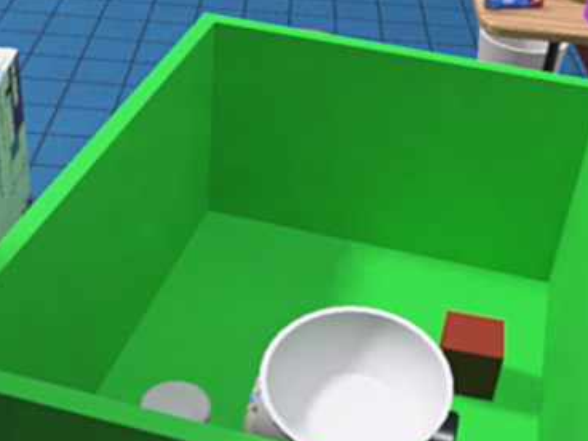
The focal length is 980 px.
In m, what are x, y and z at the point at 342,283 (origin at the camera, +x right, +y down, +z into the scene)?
(0.037, 0.048, 0.739)

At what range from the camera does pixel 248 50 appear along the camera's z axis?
2.352 feet

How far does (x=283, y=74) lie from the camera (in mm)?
720

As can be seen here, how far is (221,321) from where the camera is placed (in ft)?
2.27

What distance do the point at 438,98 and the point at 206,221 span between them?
0.22m

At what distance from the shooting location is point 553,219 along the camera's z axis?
0.73m

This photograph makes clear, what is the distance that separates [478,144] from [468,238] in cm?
8.3

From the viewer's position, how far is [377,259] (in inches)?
30.21

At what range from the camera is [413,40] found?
1129 mm

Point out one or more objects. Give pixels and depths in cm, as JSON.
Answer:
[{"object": "bowl", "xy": [357, 384], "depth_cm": 55.5}]

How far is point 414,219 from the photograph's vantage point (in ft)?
2.49

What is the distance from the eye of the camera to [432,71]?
689mm

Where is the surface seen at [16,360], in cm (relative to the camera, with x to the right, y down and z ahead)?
(-14.1, 7.1, 49.3)
